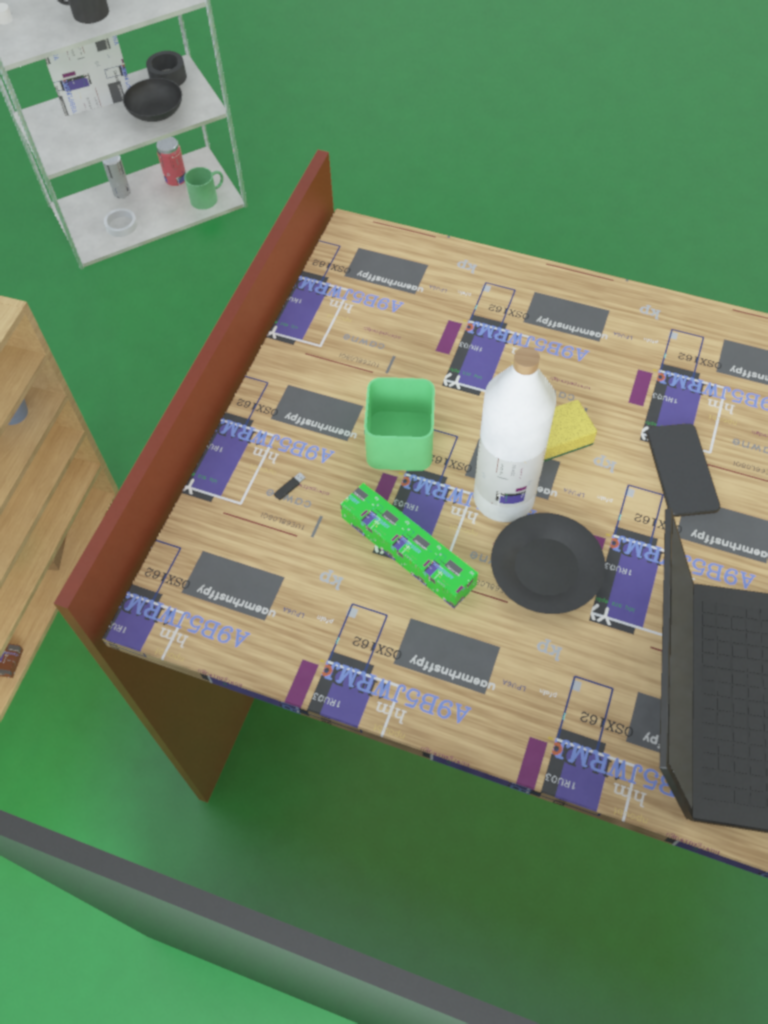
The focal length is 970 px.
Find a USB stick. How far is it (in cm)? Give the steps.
Location: (289, 486)
Opposite edges: (276, 497), (303, 475)
Size in the image = sqrt((303 - 276)**2 + (497 - 475)**2) = 35 px
Physical size ~ 5.2 cm
Depth = focal length * physical size / size in the image = 970 * 5.2 / 35 = 144.1 cm
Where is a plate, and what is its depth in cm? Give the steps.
Location: (548, 563)
Opposite edges: (491, 563), (604, 563)
Size in the image = 604 - 491 = 113 px
Physical size ~ 15.3 cm
Depth = focal length * physical size / size in the image = 970 * 15.3 / 113 = 131.3 cm
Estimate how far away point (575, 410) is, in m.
1.432
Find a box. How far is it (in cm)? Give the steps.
Location: (409, 545)
Opposite edges: (349, 496), (468, 592)
Size in the image = sqrt((468 - 349)**2 + (592 - 496)**2) = 153 px
Physical size ~ 21.5 cm
Depth = focal length * physical size / size in the image = 970 * 21.5 / 153 = 136.3 cm
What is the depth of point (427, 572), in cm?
129.8
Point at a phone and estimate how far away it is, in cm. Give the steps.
Location: (683, 470)
Opposite edges: (658, 477), (706, 463)
Size in the image = sqrt((706 - 658)**2 + (477 - 463)**2) = 50 px
Physical size ~ 7.5 cm
Depth = focal length * physical size / size in the image = 970 * 7.5 / 50 = 145.5 cm
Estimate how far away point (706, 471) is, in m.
1.406
